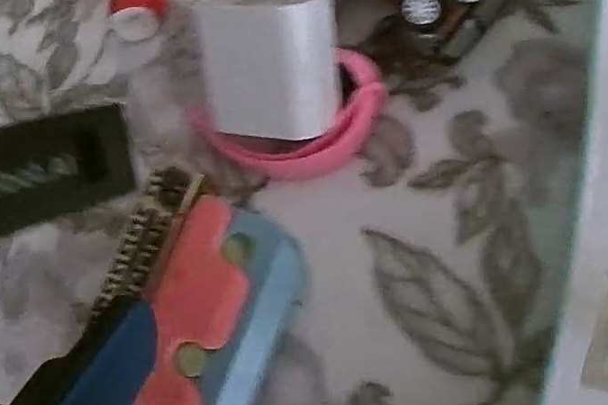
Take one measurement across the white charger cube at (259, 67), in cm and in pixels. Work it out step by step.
True size ≈ 4.2 cm
Edge pixels: (202, 72), (336, 61)
Size in the image = √((336 − 202)² + (72 − 61)²) = 134 px
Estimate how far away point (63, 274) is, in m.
0.180
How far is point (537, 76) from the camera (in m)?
0.187
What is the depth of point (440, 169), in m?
0.179
